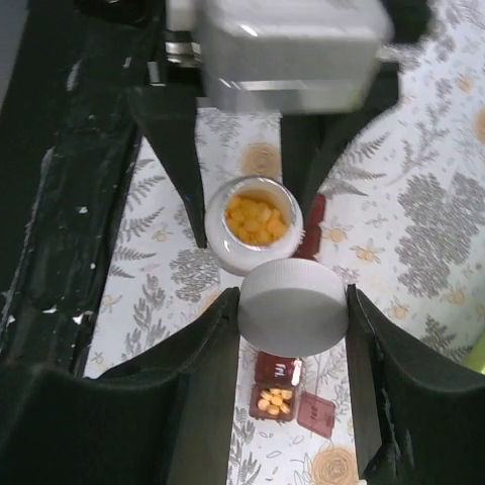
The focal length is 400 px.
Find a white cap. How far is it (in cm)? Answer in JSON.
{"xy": [293, 310], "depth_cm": 13.0}
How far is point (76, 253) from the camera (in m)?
0.358
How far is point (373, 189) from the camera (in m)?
0.384
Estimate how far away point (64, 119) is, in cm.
36.8
